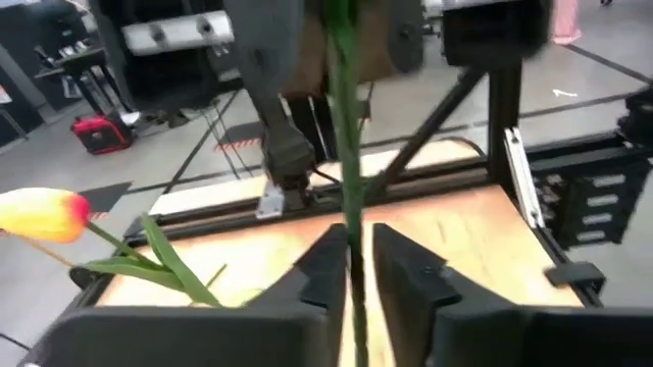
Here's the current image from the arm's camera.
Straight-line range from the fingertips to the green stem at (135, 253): 0.216m.
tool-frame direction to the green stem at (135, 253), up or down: Down.
